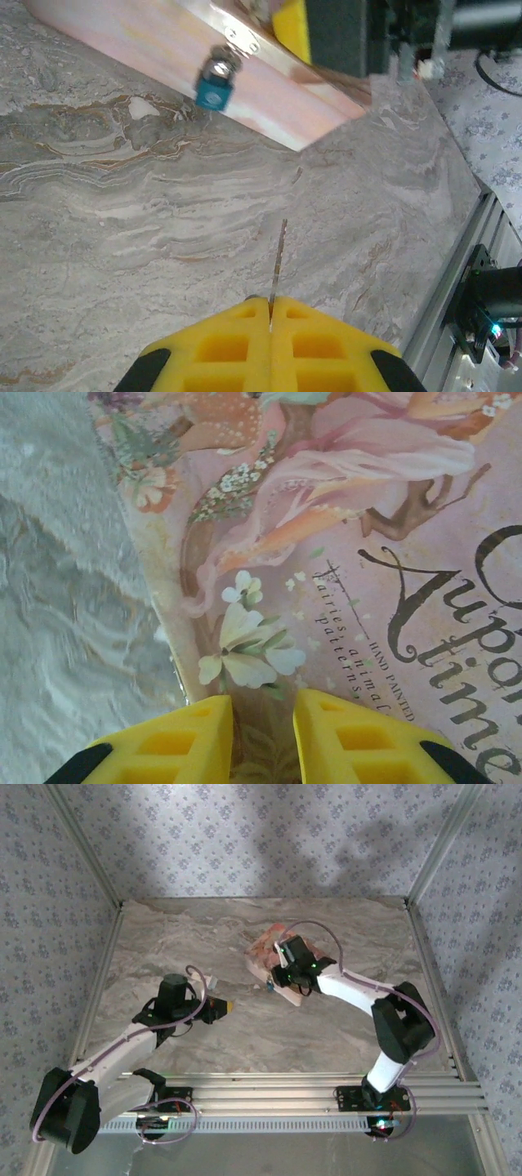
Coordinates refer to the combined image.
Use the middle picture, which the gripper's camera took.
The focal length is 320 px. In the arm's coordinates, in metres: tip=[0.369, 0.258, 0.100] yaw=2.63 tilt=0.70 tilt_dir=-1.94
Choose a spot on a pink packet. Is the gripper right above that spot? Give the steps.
Pink packet: pixel (342, 555)
Spot straight below the gripper: (267, 707)
Error right in the image ≈ 0.025 m
Error up in the image ≈ 0.047 m
Image right, in the arm's axes = (cos(yaw), sin(yaw)) = (cos(2.63), sin(2.63)) = (-0.872, 0.490)
Image up, in the arm's axes = (-sin(yaw), cos(yaw)) = (-0.490, -0.872)
Move = error right * image right + error up * image up = 0.025 * (-0.872, 0.490) + 0.047 * (-0.490, -0.872) = (-0.045, -0.029) m
Goal = tip + move = (0.369, 0.258) + (-0.045, -0.029) = (0.324, 0.229) m
Length of the move = sqrt((-0.045)^2 + (-0.029)^2) = 0.054 m
Lined up (within 0.02 m)? 0.054 >= 0.02, so no
